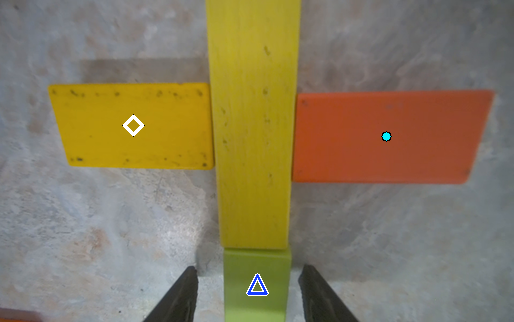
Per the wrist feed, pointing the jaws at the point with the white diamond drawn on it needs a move up.
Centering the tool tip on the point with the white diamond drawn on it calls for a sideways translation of 1.7 in to the left.
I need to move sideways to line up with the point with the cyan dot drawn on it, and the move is 1.9 in to the right.
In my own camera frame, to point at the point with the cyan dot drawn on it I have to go up.
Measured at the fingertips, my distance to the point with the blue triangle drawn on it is 0.7 in.
